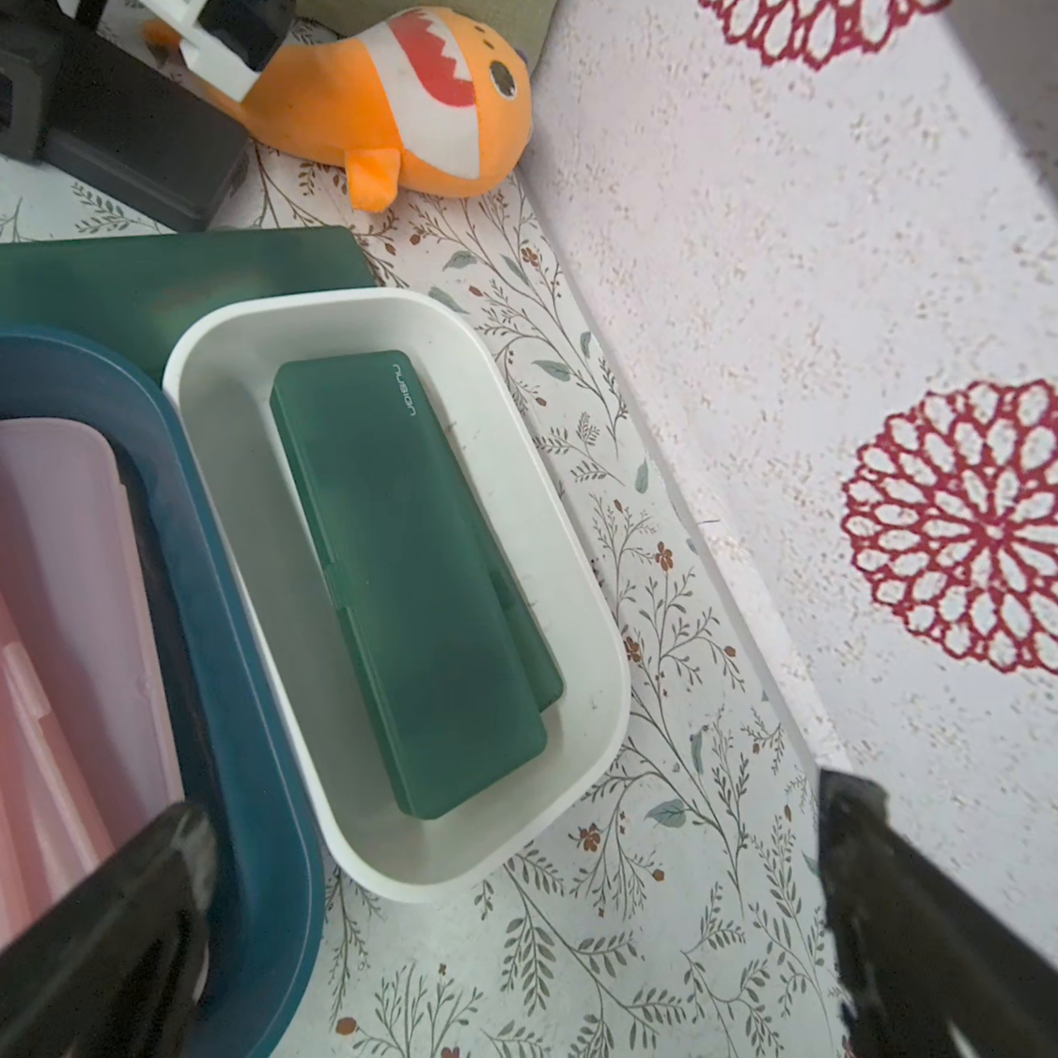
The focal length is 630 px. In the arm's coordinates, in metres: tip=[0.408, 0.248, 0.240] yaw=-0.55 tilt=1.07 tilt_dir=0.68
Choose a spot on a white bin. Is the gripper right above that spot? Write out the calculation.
White bin: pixel (225, 350)
Where the gripper would land: (251, 851)
Offset right in the picture: about -0.054 m
Offset up in the picture: about 0.184 m
Picture right, in the arm's axes = (cos(yaw), sin(yaw)) = (cos(-0.55), sin(-0.55)) = (0.853, -0.523)
Picture up, in the arm's axes = (-sin(yaw), cos(yaw)) = (0.523, 0.853)
Move = offset right * picture right + offset up * picture up = -0.054 * (0.853, -0.523) + 0.184 * (0.523, 0.853) = (0.050, 0.185) m
Goal = tip + move = (0.408, 0.248) + (0.050, 0.185) = (0.458, 0.433) m
Length of the move = sqrt(0.050^2 + 0.185^2) = 0.192 m
Lined up (within 0.02 m)? 0.192 >= 0.02, so no
